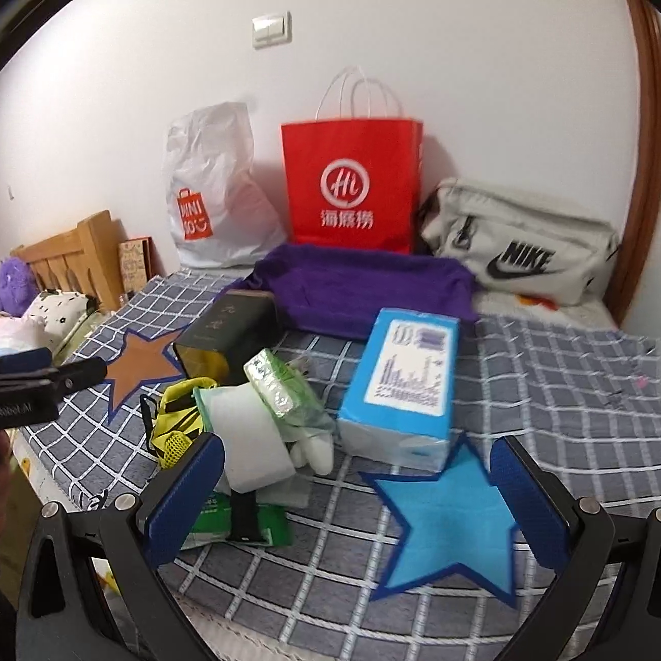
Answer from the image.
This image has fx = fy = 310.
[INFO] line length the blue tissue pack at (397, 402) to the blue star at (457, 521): 111mm
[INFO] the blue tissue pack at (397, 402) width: 87mm
